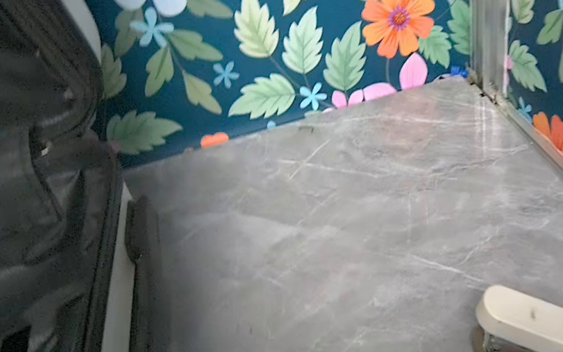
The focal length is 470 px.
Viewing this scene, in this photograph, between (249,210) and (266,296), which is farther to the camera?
(249,210)

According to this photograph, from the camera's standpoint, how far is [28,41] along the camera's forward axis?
1.092 ft

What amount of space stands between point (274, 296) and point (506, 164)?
8.88 inches

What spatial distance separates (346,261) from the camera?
0.365 metres

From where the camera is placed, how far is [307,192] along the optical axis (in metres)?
0.436

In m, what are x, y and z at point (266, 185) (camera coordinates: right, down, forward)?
(-0.010, 0.007, 0.462)

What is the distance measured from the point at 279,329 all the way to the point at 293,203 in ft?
0.398

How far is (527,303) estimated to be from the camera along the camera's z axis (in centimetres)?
25.2

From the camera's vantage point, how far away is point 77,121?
1.194 ft

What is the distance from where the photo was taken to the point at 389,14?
1.627 ft

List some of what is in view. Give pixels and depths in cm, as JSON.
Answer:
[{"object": "small white stapler", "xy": [536, 335], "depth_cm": 24.2}]

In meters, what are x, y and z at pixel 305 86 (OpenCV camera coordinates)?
(0.032, -0.099, 0.539)

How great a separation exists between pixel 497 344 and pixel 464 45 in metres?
0.359

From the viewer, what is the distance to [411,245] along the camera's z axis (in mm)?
357

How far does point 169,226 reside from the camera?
452 mm

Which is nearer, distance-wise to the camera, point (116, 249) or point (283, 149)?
point (116, 249)

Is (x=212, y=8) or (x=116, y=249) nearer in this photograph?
(x=116, y=249)

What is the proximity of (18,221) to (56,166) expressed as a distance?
4.7cm
